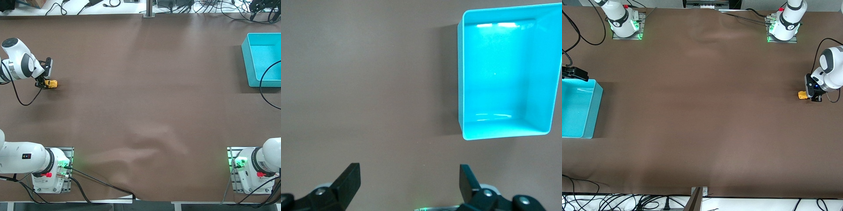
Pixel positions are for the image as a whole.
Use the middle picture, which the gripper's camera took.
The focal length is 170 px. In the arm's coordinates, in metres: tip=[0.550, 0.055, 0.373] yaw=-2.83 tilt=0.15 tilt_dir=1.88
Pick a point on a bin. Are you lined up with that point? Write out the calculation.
Bin: at (500, 129)
Going straight down, the gripper lands at: (417, 93)
Gap right in the image ≈ 0.242 m
Gap up in the image ≈ -0.097 m
Image right, in the arm's axes = (cos(yaw), sin(yaw)) = (cos(-2.83), sin(-2.83)) = (-0.952, -0.307)
Image up, in the arm's axes = (-sin(yaw), cos(yaw)) = (0.307, -0.952)
Move = gap right × image right + gap up × image up = 0.242 × (-0.952, -0.307) + (-0.097) × (0.307, -0.952) = (-0.260, 0.018) m
Goal = tip + move = (0.550, 0.055) + (-0.260, 0.018) = (0.290, 0.073) m
Length of the move = √((-0.260)² + 0.018²) = 0.261 m
Lined up (within 0.02 m)? 0.261 ≥ 0.02, so no
